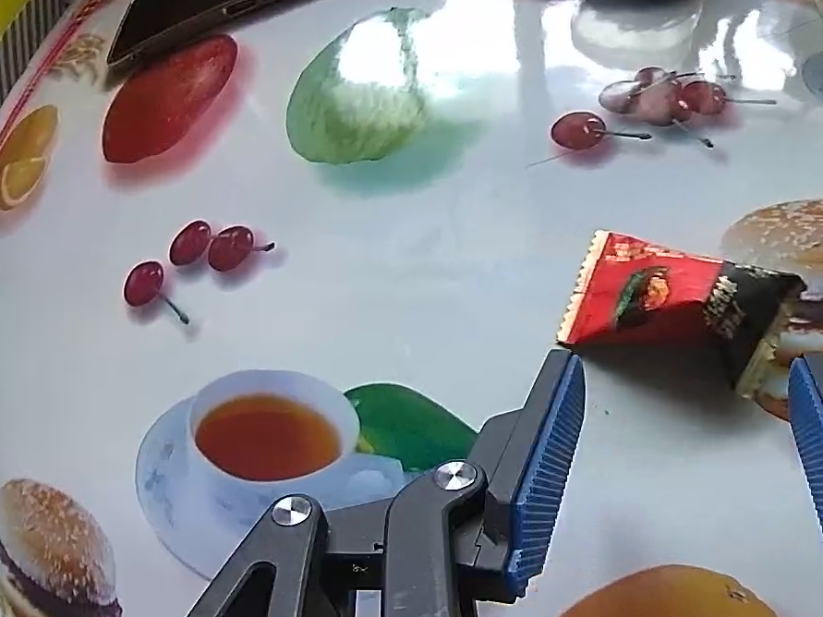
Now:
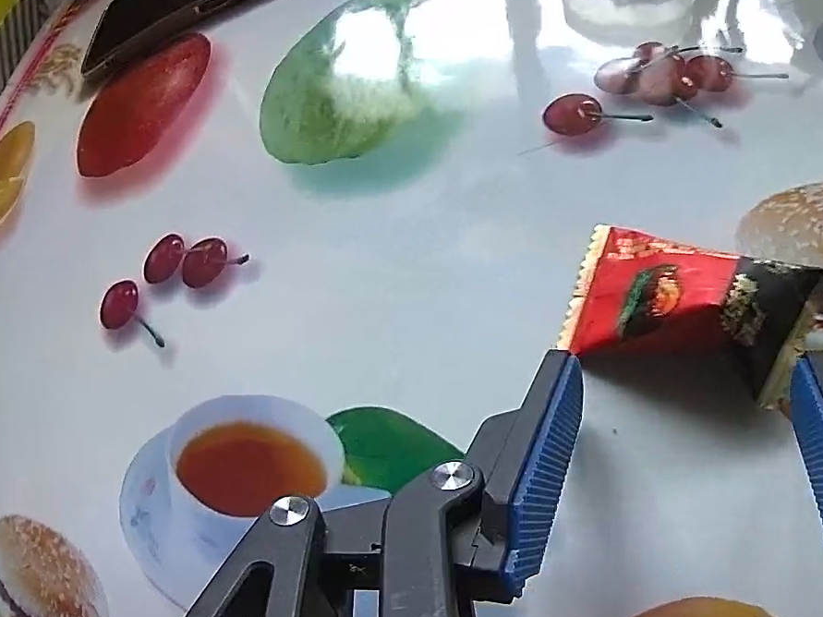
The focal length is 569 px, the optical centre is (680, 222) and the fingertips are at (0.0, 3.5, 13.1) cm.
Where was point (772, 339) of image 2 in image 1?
[750, 334]
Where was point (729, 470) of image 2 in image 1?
[710, 453]
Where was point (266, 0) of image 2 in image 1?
[292, 7]
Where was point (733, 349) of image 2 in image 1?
[715, 342]
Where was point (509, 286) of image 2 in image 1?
[515, 282]
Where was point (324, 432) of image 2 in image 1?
[341, 405]
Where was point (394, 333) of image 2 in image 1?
[410, 319]
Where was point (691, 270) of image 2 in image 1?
[679, 272]
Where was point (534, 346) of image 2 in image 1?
[536, 341]
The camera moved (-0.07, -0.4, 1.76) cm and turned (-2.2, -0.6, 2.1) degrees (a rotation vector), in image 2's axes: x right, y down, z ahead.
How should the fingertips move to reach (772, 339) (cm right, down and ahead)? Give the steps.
Same point in image 1: (750, 334)
Lens distortion: small
With the camera's turn undone = (750, 334) rotated by (2.2, 0.6, -2.1) degrees = (759, 309)
Shift in y = 309 - 339 = -30 px
Pixels from centre = 309 - 222 = 87 px
Depth = (focal length * move down - pixels from centre * move ahead) / shift = (569 * (-0.4) - 87 * 1.76) / (-30) = (-227.6 - 153.12) / (-30) = -380.72 / (-30) = 12.7 cm
Right of the camera = (x - centre x) * depth / focal length = (772 - 680) * 12.7 / 569 = 2.1 cm
Down from the camera = (y - centre y) * depth / focal length = (339 - 222) * 12.7 / 569 = 2.6 cm
From the fingertips = (right, down, depth) - fingertips = (2.1, 2.6, 12.7) - (0.0, 3.5, 13.1) = (2.1, -0.9, -0.4) cm
If I closed now, would that point be between the fingertips? maybe
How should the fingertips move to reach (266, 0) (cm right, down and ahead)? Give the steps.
Same point in image 1: (292, 7)
Lens distortion: too large to triangulate
Depth ≈ 19.4 cm
Right of the camera ≈ -18.9 cm
Down from the camera ≈ -10.2 cm
From the fingertips = (right, down, depth) - fingertips = (-18.9, -10.2, 19.4) - (0.0, 3.5, 13.1) = (-18.9, -13.7, 6.3) cm
If I closed now, would that point be between the fingertips? no
